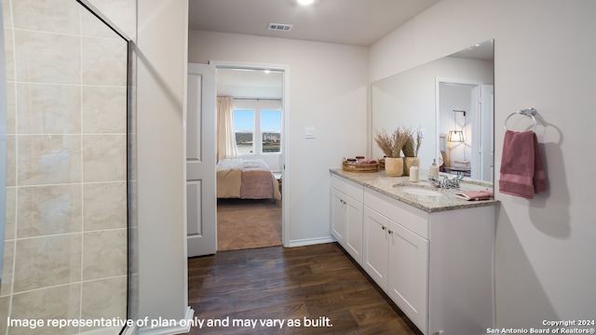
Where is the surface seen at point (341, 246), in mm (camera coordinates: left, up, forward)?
(-499, -907, 2873)

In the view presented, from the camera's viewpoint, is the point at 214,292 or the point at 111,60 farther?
the point at 214,292

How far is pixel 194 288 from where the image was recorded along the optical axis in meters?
2.08

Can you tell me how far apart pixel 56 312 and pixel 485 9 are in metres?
3.15

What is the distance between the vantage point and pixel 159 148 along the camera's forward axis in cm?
154

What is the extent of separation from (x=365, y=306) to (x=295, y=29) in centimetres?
263

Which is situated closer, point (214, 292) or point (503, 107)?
point (503, 107)

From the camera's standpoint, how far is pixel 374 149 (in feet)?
9.98

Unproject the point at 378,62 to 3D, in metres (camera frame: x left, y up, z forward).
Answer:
(-0.94, 1.22, 2.91)

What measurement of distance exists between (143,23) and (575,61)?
2.31 metres

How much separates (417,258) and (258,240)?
1992 mm

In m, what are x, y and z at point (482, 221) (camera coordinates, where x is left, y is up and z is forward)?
(-1.17, -0.34, 1.58)

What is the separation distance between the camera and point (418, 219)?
5.03 ft

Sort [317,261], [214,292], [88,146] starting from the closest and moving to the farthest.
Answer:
1. [88,146]
2. [214,292]
3. [317,261]

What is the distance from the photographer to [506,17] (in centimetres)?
153

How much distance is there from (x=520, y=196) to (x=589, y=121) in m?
0.47

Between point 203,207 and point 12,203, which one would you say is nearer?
point 12,203

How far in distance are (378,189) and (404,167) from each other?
2.41 feet

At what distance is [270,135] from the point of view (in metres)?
8.08

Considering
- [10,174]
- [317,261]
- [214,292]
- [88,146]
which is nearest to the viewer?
[10,174]

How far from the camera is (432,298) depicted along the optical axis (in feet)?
4.84

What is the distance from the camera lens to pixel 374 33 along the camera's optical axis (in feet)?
8.90

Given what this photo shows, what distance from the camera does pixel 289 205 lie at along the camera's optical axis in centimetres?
292
